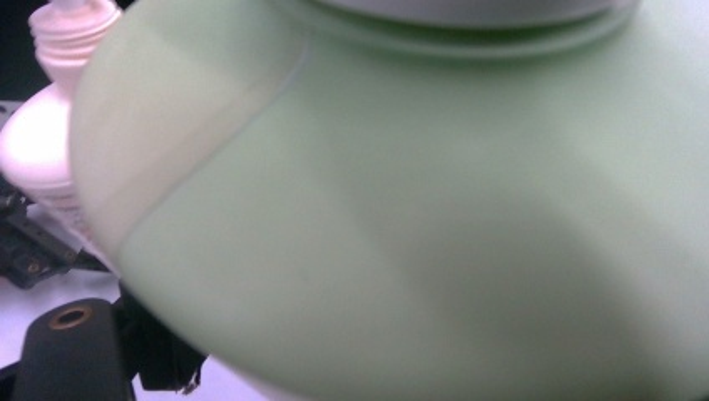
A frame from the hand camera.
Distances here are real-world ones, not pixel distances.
Input: Now find how far pixel (20, 308) is from pixel (27, 253). Reply in plain English.
Output: It's about 6.2 cm.
Input: How distant is pixel (62, 283) from pixel (37, 238)? Reply in plain English.
Output: Roughly 5.6 cm in a straight line.
Input: Depth reading at pixel (27, 313)? Reply in plain English.
Output: That's 27.5 cm.
Input: Less than 50 cm between the lens and pixel (37, 238)? (yes/no)
Output: yes
Input: Could you tell me how far apart pixel (30, 311) and pixel (27, 313) really are? Reply in plain English.
Output: My estimate is 0.2 cm.
Input: Depth of pixel (30, 311) from the viewer? Reply in plain English.
Output: 27.6 cm from the camera.
Input: Guess how far pixel (20, 308) is from the lens. Reply in plain English.
Output: 27.7 cm from the camera.
